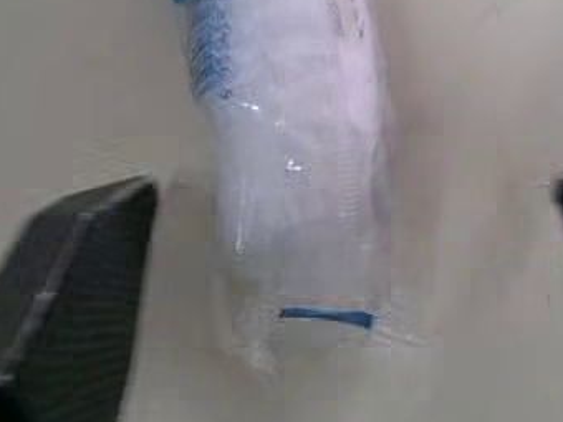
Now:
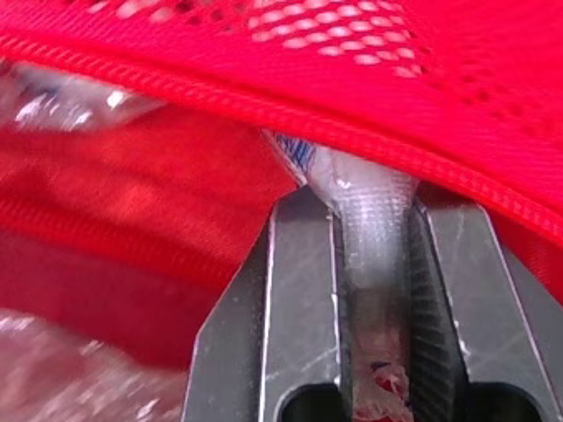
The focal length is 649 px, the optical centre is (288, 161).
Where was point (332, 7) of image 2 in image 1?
out of view
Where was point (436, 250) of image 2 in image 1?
moved
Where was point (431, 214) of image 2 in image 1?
moved
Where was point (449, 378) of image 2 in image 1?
on the gripper
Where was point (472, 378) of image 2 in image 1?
on the gripper
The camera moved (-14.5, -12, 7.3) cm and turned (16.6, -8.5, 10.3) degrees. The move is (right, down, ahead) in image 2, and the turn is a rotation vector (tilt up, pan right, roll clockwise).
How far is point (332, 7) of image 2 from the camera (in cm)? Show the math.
Same point in image 1: out of view, so can't triangulate
Estimated depth ≈ 9.7 cm
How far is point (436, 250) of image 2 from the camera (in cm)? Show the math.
Same point in image 1: it moved, so can't triangulate
Estimated depth ≈ 7.0 cm
